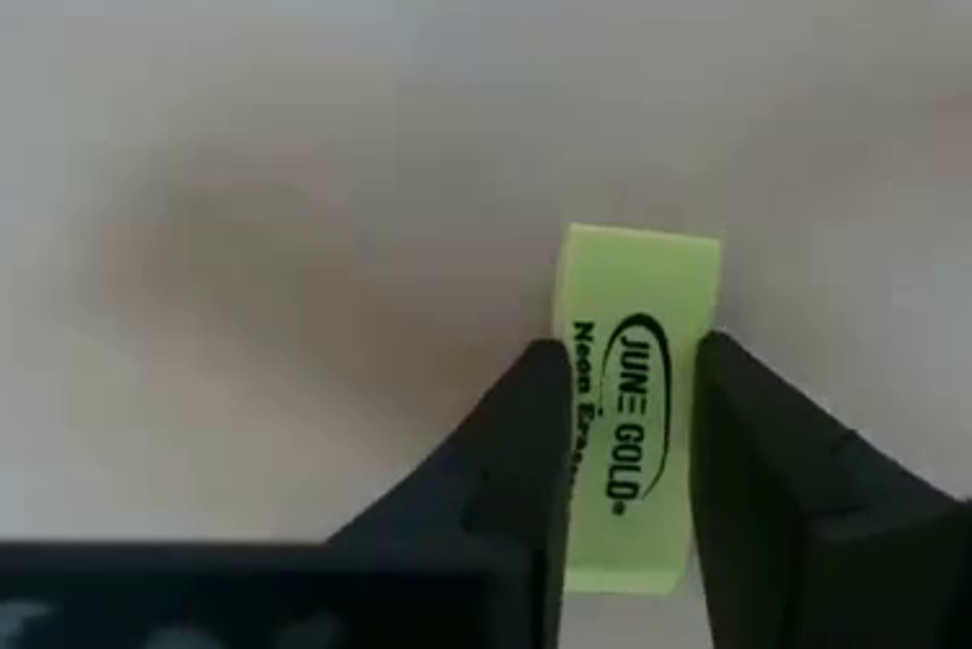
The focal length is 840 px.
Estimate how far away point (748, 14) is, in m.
0.113
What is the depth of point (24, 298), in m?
0.116
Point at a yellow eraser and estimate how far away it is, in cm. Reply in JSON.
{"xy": [629, 389], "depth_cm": 10.9}
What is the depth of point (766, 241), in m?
0.117
